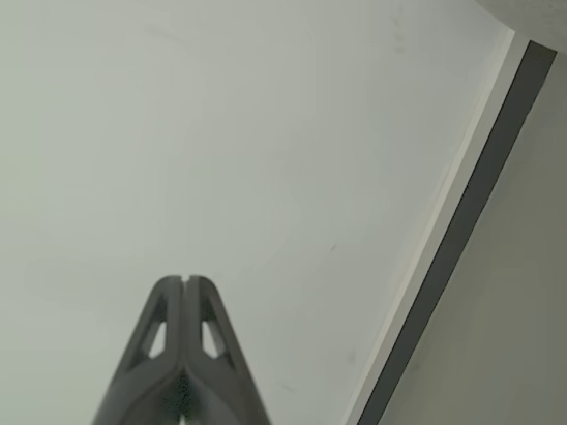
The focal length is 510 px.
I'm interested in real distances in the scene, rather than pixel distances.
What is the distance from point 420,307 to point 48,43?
63.8 centimetres

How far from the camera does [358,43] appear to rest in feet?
2.038

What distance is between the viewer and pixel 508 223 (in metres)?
0.725

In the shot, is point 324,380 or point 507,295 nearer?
point 507,295

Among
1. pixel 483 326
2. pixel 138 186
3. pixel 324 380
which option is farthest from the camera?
pixel 324 380

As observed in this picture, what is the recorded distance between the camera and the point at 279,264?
28.90 inches

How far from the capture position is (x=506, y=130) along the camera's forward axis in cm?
71.0

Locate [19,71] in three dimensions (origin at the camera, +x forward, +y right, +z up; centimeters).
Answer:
(54.1, -29.6, 16.1)

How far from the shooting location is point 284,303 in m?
0.769

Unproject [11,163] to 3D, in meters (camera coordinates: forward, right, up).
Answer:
(0.582, -0.332, 0.063)

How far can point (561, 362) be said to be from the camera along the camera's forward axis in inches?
24.22

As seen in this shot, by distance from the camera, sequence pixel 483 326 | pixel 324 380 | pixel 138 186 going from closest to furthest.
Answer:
pixel 138 186 < pixel 483 326 < pixel 324 380

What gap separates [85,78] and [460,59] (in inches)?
17.40

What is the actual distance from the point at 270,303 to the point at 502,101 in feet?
1.306

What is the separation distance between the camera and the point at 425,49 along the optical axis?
645 millimetres

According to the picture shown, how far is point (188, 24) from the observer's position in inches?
22.29

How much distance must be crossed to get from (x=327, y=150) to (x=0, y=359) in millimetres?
572

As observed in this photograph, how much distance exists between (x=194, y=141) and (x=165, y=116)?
47mm

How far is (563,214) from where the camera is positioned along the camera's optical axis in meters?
0.647

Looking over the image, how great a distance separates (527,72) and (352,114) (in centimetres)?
21.2

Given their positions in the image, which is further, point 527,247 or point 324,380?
point 324,380

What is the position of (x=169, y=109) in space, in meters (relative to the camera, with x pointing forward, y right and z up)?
(0.600, -0.137, 0.124)

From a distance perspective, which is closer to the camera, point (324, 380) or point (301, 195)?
point (301, 195)
